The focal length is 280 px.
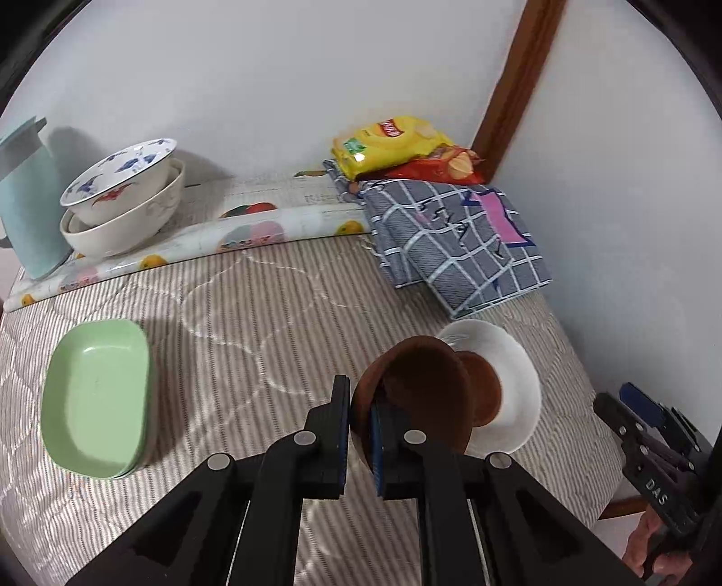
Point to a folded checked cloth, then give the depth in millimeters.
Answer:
(451, 239), 328 millimeters

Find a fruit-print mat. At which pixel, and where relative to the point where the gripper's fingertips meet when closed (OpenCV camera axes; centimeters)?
[253, 230], offset (-11.8, -13.0, 16.3)

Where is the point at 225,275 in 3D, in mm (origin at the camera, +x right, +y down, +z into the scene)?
(-145, -42, 282)

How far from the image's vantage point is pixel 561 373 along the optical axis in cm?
30.3

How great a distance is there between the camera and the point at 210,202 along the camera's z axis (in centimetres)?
34.7

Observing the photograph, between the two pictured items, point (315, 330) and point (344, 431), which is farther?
point (315, 330)

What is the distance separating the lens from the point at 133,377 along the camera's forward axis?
18.5 centimetres

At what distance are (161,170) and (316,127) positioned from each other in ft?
0.874

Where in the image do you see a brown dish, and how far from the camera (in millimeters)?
[424,383], 138 millimeters

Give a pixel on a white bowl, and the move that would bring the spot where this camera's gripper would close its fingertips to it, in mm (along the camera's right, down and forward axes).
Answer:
[519, 374], offset (155, 23, 96)

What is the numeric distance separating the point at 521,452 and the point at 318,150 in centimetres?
53.7

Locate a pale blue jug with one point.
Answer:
[27,203]

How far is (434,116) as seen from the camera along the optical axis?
1.424ft

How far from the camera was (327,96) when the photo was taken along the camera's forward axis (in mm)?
347

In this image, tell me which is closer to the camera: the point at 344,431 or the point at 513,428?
the point at 344,431

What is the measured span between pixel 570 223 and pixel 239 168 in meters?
0.610

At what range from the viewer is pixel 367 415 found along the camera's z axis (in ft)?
0.326

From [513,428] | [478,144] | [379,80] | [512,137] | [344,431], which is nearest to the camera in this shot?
[344,431]

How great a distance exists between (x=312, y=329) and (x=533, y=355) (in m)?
0.278

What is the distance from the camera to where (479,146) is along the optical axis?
498mm

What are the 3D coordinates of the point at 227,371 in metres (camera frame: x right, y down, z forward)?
(-0.116, 0.052, 0.226)

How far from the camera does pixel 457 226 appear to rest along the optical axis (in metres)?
0.340
